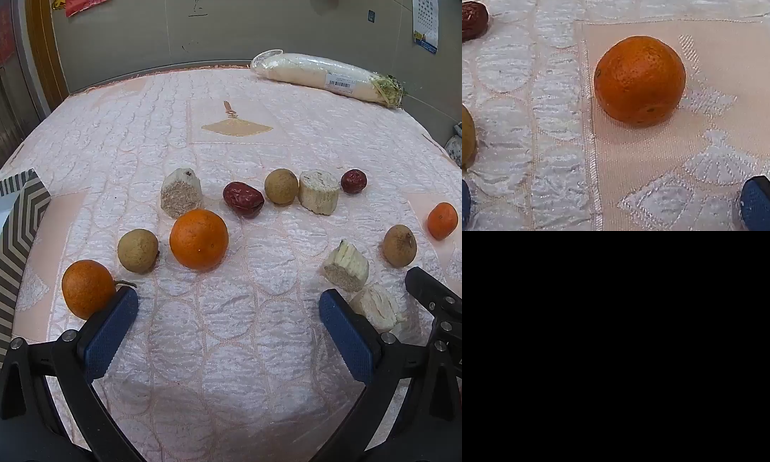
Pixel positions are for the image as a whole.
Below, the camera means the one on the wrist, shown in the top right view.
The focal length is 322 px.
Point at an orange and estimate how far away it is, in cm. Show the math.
Position in the image: (640, 80)
Opposite edges: (618, 122), (659, 40)
Size in the image = sqrt((659 - 618)**2 + (122 - 40)**2) = 92 px
Actual size ~ 3.4 cm
Depth = focal length * actual size / size in the image = 322 * 3.4 / 92 = 11.9 cm
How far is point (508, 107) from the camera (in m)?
0.135
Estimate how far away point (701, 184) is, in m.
0.113
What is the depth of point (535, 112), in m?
0.133
